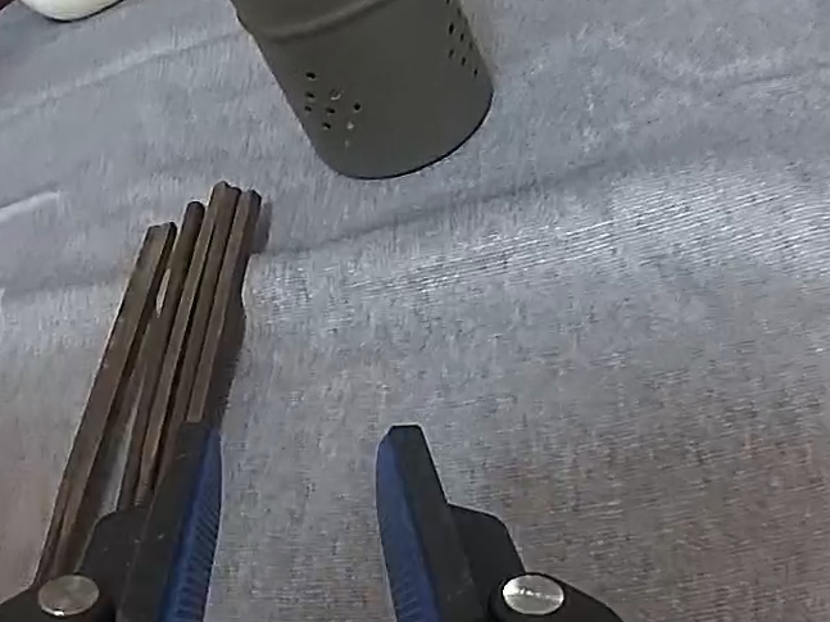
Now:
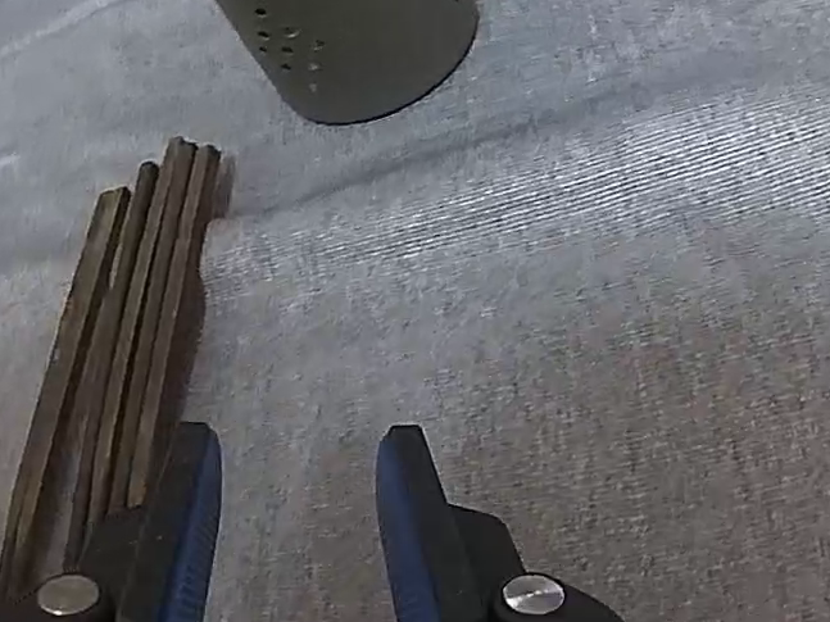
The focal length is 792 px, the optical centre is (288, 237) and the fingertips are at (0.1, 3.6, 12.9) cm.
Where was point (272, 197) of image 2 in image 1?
[307, 237]
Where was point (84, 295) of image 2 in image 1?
[132, 315]
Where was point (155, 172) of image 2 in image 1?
[201, 211]
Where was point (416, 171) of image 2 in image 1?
[434, 220]
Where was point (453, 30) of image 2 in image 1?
[471, 101]
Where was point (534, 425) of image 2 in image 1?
[529, 429]
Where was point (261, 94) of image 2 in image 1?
[296, 149]
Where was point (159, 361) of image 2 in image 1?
[204, 373]
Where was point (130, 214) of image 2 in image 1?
[177, 246]
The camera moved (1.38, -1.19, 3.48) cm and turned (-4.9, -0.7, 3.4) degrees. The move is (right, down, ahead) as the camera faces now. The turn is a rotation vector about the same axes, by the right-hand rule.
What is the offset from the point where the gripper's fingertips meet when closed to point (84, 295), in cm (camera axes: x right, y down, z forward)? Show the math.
Match in image 1: (132, 315)
Lens distortion: small
Corrected for the turn = (132, 315) rotated by (4.9, 0.7, -3.4) degrees = (146, 256)
Disparity in x = 146 - 84 = 62 px
Pixels from centre = 146 - 288 = -142 px
Depth = (focal length * move right - pixels from centre * move ahead) / disparity = (792 * 1.38 - (-142) * 3.48) / 62 = (1092.96 - (-494.16)) / 62 = 1587.12 / 62 = 25.6 cm
Right of the camera = (x - centre x) * depth / focal length = (84 - 288) * 25.6 / 792 = -6.6 cm
Down from the camera = (y - centre y) * depth / focal length = (295 - 237) * 25.6 / 792 = 1.9 cm
From the fingertips = (right, down, depth) - fingertips = (-6.6, 1.9, 25.6) - (0.1, 3.6, 12.9) = (-6.7, -1.7, 12.7) cm
Is that point where the fingertips would close? no
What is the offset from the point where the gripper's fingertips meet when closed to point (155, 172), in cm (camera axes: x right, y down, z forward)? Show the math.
Match in image 1: (201, 211)
Lens distortion: small
Corrected for the turn = (201, 211) rotated by (4.9, 0.7, -3.4) degrees = (207, 148)
Disparity in x = 207 - 155 = 52 px
Pixels from centre = 207 - 288 = -81 px
Depth = (focal length * move right - pixels from centre * move ahead) / disparity = (792 * 1.38 - (-81) * 3.48) / 52 = (1092.96 - (-281.88)) / 52 = 1374.84 / 52 = 26.4 cm
Right of the camera = (x - centre x) * depth / focal length = (155 - 288) * 26.4 / 792 = -4.4 cm
Down from the camera = (y - centre y) * depth / focal length = (172 - 237) * 26.4 / 792 = -2.2 cm
From the fingertips = (right, down, depth) - fingertips = (-4.4, -2.2, 26.4) - (0.1, 3.6, 12.9) = (-4.5, -5.8, 13.5) cm
Is that point where the fingertips would close? no
